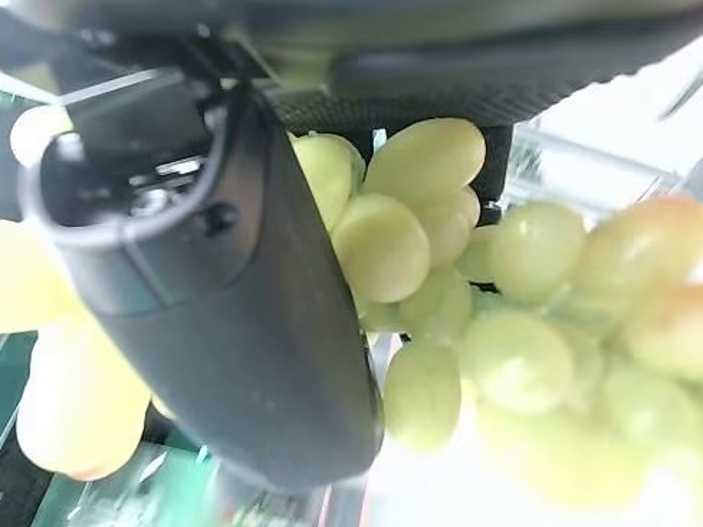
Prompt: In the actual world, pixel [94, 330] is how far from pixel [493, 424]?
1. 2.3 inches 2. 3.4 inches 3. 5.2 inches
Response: 2

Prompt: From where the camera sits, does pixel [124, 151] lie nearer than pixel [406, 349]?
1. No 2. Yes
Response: 2

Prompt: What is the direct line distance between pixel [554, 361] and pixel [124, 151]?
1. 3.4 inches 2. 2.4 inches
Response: 1

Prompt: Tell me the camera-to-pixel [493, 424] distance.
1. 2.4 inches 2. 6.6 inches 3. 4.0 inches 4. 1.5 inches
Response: 3

